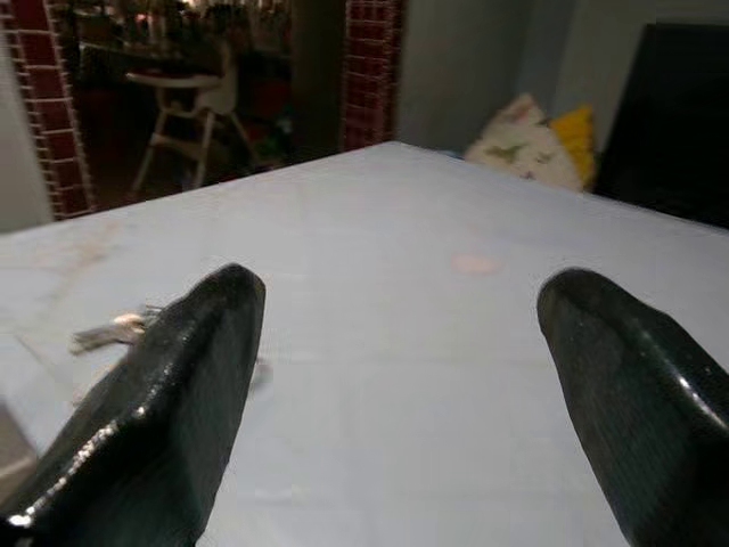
please estimate depth for the point at x=482, y=373
I need it in meters. Tell me briefly.
About 0.333 m from the camera.
I'd like to know how much farther the point at x=91, y=298 is than the point at x=467, y=419 from where the camera is. I need it in meters. Tell me briefly.
0.089 m farther.
0.2 m: is the point at x=222, y=282 farther than that from the camera? (Y/N)
N
What's the distance from my viewpoint to the point at x=358, y=275 (meters)? Tell me briefly.
Roughly 0.449 m.
The point at x=91, y=298 from the point at x=358, y=275, distance (meters)? Tell me briefly.
It's about 0.231 m.
Depth of the point at x=346, y=359 from the viewer (meters)? Tell me briefly.
Approximately 0.335 m.
How far does the point at x=396, y=341 lie from the point of view of this shot (meters)? Tell me briefly.
About 0.359 m from the camera.
